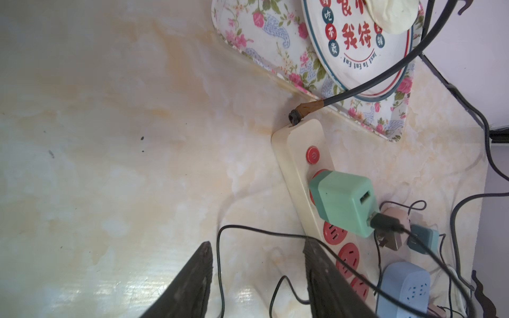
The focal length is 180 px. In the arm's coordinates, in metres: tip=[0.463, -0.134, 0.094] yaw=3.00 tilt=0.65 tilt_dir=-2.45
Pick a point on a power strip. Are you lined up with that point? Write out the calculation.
Power strip: at (295, 170)
Spot straight below the gripper: (218, 211)
Offset right in the image ≈ 0.069 m
Offset up in the image ≈ 0.034 m
Image right, in the arm's axes = (cos(yaw), sin(yaw)) = (cos(3.00), sin(3.00)) = (-0.990, 0.141)
Image up, in the arm's axes = (-sin(yaw), cos(yaw)) = (-0.141, -0.990)
Move = offset right × image right + offset up × image up = 0.069 × (-0.990, 0.141) + 0.034 × (-0.141, -0.990) = (-0.073, -0.024) m
Target = tip + move = (0.463, -0.134) + (-0.073, -0.024) = (0.390, -0.158) m
Distance to move = √((-0.073)² + (-0.024)²) = 0.077 m
Lined up (within 0.02 m)? 0.077 ≥ 0.02, so no
